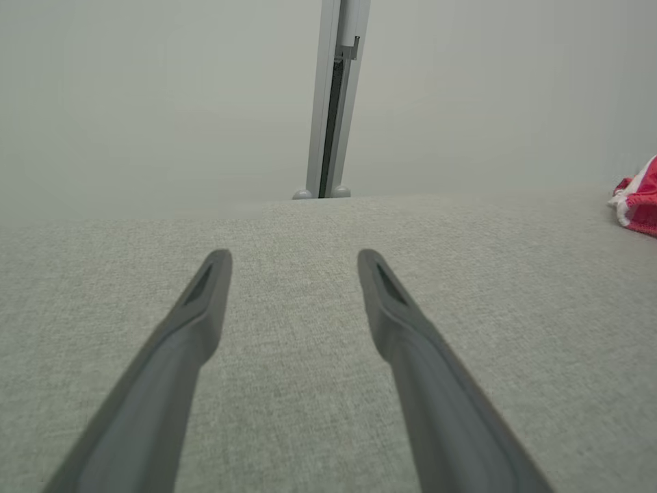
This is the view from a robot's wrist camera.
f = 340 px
what depth is pixel (575,438) at
No need to be exact.
5 in.
depth from camera for pixel (246,269)
1. 8 in
2. 16 in
3. 4 in
4. 2 in
1
Now find how far the slim metal post at (334,102) is from the pale wall at (73,102).
1. 16 in
2. 8 in
1
Based on this photo, what's the distance between pixel (499,270) and pixel (369,419)?
1. 9 in
2. 6 in
2
